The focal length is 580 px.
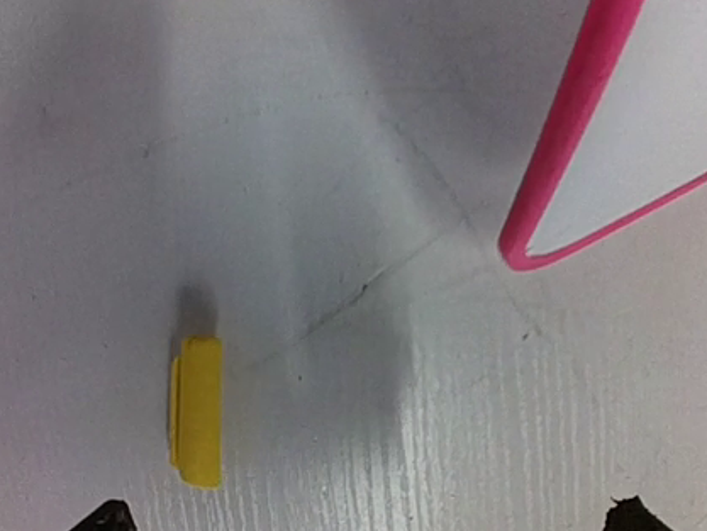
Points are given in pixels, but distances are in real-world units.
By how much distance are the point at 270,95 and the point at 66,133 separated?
0.205 ft

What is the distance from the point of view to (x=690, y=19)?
74mm

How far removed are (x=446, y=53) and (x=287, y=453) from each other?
13.3 centimetres

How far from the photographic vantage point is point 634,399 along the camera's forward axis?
18.7 cm

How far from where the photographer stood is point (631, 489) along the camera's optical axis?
0.19 metres

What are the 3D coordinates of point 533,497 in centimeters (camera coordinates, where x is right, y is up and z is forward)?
(6.1, -8.0, 18.0)

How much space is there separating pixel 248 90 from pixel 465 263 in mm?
84

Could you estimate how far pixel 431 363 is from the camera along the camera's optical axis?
174 mm

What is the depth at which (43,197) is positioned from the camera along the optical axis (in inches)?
6.04

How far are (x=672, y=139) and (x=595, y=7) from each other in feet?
0.22

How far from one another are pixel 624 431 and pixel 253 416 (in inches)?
5.09

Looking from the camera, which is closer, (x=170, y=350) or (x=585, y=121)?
(x=585, y=121)

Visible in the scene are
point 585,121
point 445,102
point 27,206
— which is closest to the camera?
point 585,121

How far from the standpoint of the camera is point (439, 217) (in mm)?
173

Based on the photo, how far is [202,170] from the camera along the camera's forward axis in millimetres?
161

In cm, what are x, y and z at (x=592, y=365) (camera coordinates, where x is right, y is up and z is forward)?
(8.1, -3.5, 18.4)

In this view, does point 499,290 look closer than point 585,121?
No

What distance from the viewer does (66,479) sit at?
155mm

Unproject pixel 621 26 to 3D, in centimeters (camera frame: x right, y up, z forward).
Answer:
(3.6, 3.3, 6.8)

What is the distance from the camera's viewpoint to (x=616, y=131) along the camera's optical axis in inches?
3.90

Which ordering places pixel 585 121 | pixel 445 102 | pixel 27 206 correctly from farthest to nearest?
pixel 445 102 > pixel 27 206 > pixel 585 121

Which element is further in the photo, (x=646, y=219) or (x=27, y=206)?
(x=646, y=219)

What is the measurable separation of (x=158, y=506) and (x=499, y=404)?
11.1 cm
